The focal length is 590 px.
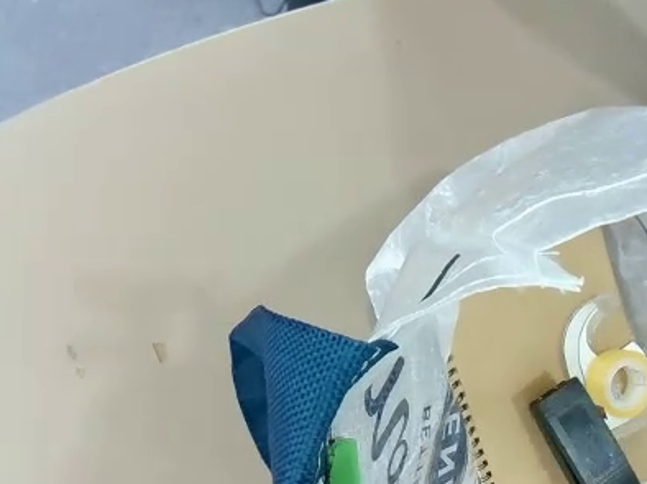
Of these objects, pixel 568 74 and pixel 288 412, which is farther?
pixel 568 74

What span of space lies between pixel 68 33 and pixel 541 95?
110.2 centimetres

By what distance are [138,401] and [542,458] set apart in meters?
0.25

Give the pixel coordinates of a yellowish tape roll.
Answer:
[619, 379]

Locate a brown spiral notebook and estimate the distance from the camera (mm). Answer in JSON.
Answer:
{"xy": [534, 388], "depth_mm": 303}

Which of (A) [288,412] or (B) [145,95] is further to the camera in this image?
(B) [145,95]

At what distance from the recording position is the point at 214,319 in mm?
366

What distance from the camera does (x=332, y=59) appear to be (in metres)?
0.40

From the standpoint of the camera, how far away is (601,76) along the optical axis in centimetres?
40.9

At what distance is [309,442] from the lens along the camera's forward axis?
0.384 feet

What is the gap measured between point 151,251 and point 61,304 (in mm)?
70

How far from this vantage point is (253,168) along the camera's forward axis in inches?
15.03

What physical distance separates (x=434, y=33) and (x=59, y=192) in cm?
28.0

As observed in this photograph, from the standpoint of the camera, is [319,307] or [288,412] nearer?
[288,412]

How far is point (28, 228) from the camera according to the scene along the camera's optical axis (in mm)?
367

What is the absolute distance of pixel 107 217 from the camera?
371mm

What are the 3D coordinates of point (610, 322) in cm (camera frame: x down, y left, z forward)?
(4.4, -16.7, 31.5)

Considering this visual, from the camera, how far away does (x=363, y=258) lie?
0.38 metres

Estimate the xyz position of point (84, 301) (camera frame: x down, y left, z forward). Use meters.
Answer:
(0.035, 0.155, 0.363)
